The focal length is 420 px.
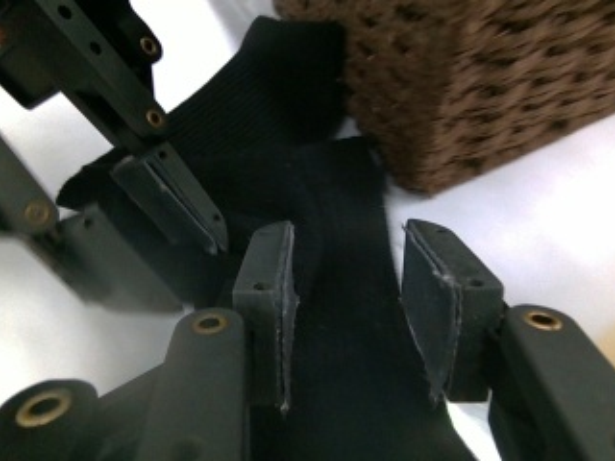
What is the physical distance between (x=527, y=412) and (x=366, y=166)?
12.0cm

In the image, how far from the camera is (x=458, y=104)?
0.421 feet

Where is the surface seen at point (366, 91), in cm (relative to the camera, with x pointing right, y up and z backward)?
(2.3, 5.5, -16.6)

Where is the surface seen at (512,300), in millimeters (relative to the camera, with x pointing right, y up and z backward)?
(74, -25, -149)

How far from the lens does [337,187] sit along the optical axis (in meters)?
0.160

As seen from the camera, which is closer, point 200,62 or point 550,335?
point 550,335

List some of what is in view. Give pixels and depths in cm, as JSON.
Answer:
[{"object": "sock", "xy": [339, 327], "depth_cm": 12.4}]

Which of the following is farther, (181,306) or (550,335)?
(181,306)

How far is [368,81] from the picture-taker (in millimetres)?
162

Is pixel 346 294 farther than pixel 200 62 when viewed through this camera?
No

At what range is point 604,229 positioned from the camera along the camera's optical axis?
0.160 meters

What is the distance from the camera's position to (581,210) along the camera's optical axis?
16.4 cm

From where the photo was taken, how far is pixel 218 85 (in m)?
0.179

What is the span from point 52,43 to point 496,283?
4.73 inches

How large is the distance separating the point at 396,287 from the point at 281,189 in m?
0.053

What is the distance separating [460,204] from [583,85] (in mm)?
61

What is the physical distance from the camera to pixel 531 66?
0.129 metres

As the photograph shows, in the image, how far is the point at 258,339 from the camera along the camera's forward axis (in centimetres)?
7.3
